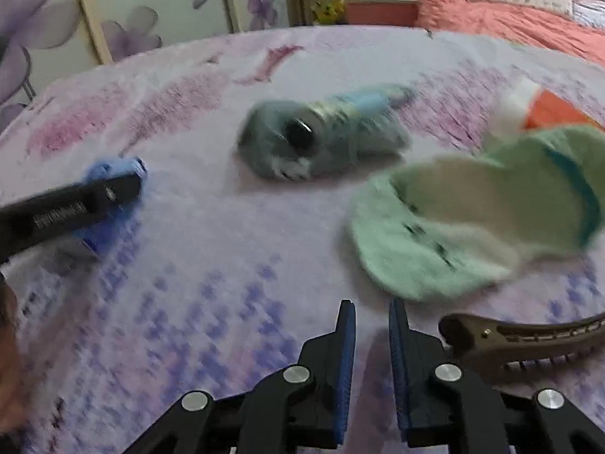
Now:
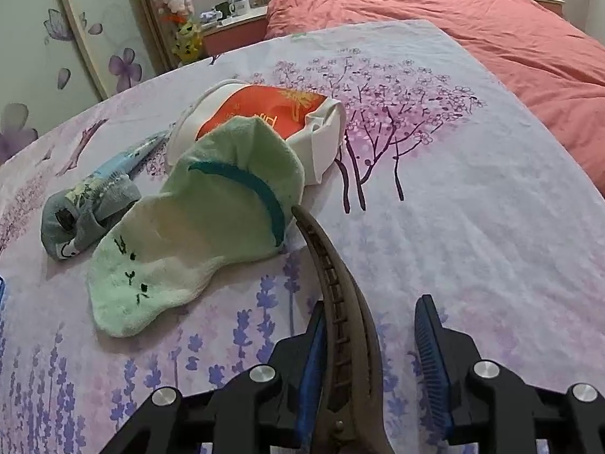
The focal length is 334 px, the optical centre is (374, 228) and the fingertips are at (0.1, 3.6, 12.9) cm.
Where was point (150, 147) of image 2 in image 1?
[404, 96]
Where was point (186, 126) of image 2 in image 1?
[512, 106]
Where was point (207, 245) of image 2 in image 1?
[515, 227]
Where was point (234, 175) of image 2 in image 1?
[572, 176]
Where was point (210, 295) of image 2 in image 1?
[520, 278]
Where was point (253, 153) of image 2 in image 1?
[601, 165]
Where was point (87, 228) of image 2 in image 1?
[336, 155]
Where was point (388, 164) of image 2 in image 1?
out of view
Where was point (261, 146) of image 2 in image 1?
out of view
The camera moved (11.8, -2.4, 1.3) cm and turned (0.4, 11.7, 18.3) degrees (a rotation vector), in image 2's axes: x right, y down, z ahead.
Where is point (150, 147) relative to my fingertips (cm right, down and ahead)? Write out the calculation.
Same point in image 1: (404, 96)
Lens distortion: too large to triangulate
Depth: about 21.4 cm
Right of the camera: about -17.6 cm
Down from the camera: about -6.4 cm
From the fingertips = (right, down, depth) - fingertips = (-17.6, -6.4, 21.4) - (0.1, 3.6, 12.9) = (-17.7, -10.0, 8.5) cm
Would closing now pinch that exact spot? no
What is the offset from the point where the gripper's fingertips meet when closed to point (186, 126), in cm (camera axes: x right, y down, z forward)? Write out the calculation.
Same point in image 1: (512, 106)
Lens distortion: too large to triangulate
Depth: about 15.7 cm
Right of the camera: about -10.4 cm
Down from the camera: about -5.6 cm
From the fingertips = (right, down, depth) - fingertips = (-10.4, -5.6, 15.7) - (0.1, 3.6, 12.9) = (-10.5, -9.2, 2.8) cm
Would closing now pinch that exact spot? no
